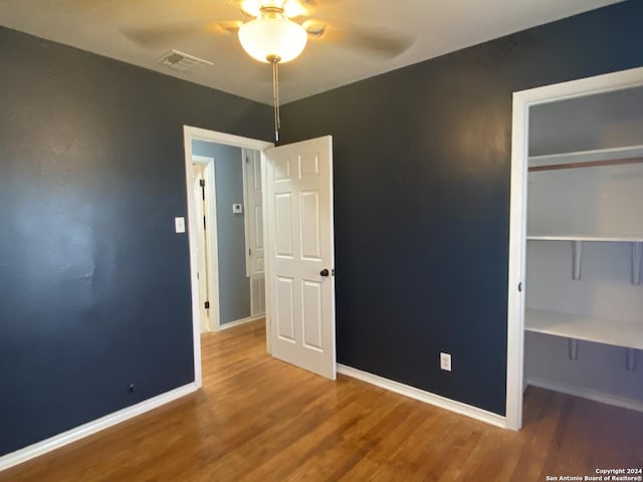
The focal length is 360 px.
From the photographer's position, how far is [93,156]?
2.36m

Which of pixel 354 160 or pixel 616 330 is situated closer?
pixel 616 330

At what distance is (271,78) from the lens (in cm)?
280

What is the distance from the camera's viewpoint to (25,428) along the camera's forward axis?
2111 mm

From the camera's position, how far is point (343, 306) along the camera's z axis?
3.15 meters

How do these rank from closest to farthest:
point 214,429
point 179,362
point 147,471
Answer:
point 147,471 → point 214,429 → point 179,362

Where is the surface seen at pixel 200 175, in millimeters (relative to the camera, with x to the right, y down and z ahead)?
(-1504, -818, 4434)

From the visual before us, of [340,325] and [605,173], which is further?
[340,325]

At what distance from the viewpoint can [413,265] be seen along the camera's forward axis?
8.80ft

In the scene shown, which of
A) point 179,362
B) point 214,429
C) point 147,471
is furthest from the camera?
point 179,362

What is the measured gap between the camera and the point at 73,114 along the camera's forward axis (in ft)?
7.45

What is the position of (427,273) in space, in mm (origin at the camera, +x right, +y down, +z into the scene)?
(777, 239, 2615)

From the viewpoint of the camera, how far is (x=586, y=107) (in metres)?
2.50

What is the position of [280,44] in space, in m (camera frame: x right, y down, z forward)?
(-0.18, -0.87, 1.58)

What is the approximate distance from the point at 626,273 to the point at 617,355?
584mm

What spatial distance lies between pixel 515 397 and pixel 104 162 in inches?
122

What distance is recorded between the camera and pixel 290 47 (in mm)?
1614

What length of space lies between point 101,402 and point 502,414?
8.74 ft

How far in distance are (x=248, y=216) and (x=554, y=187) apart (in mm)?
3387

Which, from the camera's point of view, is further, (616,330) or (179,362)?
(179,362)

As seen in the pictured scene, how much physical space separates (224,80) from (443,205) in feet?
6.35

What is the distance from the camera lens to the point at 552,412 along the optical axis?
2.45m

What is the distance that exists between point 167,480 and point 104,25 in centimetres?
252
